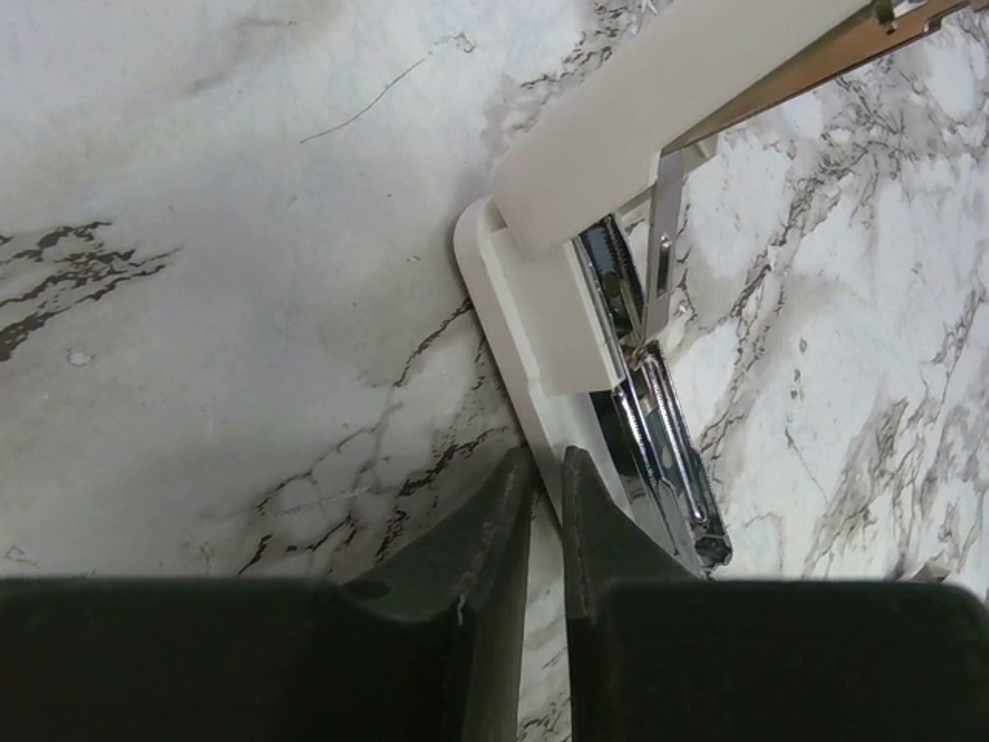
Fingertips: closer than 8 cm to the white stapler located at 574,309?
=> yes
